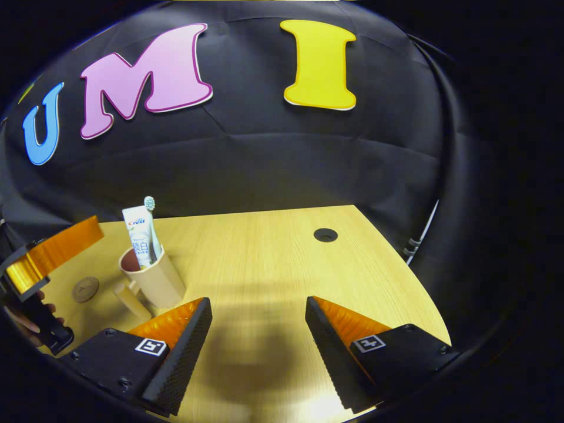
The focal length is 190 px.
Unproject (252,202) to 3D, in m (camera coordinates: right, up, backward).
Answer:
(-0.082, 0.029, -0.520)

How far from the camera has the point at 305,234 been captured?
0.45 metres

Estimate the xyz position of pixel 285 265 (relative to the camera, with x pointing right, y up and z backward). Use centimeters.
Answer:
(0.9, -11.8, -35.1)

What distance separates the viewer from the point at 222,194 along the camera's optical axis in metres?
0.49

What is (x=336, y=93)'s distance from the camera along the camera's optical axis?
13.20 inches

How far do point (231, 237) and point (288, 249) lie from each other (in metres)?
0.14

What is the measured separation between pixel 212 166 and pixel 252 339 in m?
0.41

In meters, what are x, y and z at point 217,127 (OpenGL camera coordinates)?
(-0.135, 0.211, -0.358)

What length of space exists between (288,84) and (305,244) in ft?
1.31

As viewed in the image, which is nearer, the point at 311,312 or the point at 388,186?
the point at 311,312

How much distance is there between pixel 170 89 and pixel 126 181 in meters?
0.31

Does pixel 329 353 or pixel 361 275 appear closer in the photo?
pixel 329 353

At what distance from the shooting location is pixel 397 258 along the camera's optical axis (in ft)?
1.14

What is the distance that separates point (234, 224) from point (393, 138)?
514mm

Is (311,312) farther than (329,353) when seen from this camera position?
Yes

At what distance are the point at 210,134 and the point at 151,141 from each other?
0.15m

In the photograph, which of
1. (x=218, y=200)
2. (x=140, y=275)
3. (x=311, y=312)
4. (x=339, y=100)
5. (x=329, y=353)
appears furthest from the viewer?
(x=218, y=200)

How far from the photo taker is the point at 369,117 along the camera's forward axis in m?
0.38

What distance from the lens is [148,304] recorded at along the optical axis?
230mm

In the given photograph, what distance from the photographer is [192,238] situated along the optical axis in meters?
0.43

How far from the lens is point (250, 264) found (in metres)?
0.35

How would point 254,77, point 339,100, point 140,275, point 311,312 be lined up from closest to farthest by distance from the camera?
1. point 311,312
2. point 140,275
3. point 254,77
4. point 339,100

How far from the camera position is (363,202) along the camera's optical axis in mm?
550
